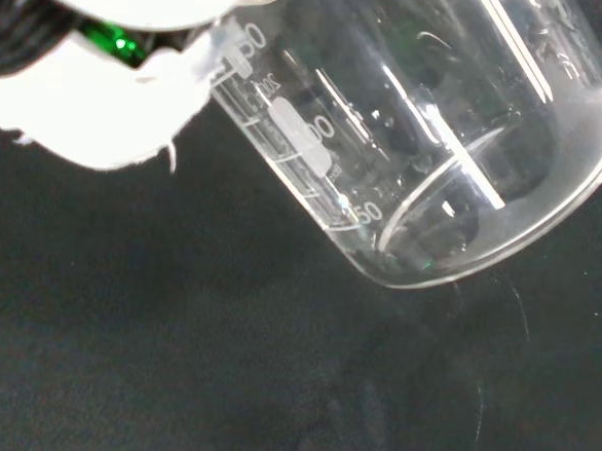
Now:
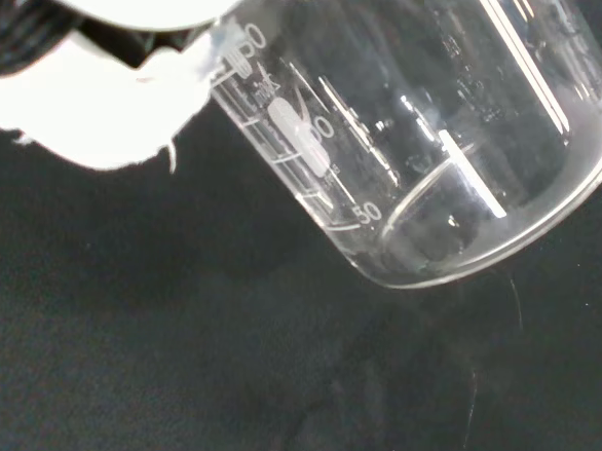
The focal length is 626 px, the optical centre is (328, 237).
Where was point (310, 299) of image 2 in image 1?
[304, 314]
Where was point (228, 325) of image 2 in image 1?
[219, 343]
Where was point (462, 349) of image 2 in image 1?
[466, 363]
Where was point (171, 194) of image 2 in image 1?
[156, 210]
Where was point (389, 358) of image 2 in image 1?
[389, 374]
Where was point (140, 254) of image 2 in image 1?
[125, 272]
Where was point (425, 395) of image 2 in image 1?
[428, 412]
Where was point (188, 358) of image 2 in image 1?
[178, 378]
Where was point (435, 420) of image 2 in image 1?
[439, 438]
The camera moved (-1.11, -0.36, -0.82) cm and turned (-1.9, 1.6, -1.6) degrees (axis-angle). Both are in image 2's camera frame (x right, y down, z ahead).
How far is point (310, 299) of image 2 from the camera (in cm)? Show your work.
In image 1: (304, 314)
Lens distortion: small
Without the rotation = (304, 314) rotated by (1.9, -1.6, 1.6) degrees = (285, 292)
Shift in x = 285 - 310 = -25 px
Pixels from centre = 285 - 328 = -43 px
Depth = (focal length * move right - pixels from centre * move ahead) / shift = (626 * (-1.11) - (-43) * (-0.82)) / (-25) = (-694.86 - 35.26) / (-25) = -730.12 / (-25) = 29.2 cm
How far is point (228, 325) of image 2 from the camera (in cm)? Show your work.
In image 1: (219, 343)
Lens distortion: small
Without the rotation = (219, 343) rotated by (1.9, -1.6, 1.6) degrees = (199, 319)
Shift in x = 199 - 228 = -29 px
Pixels from centre = 199 - 328 = -129 px
Depth = (focal length * move right - pixels from centre * move ahead) / shift = (626 * (-1.11) - (-129) * (-0.82)) / (-29) = (-694.86 - 105.78) / (-29) = -800.64 / (-29) = 27.6 cm
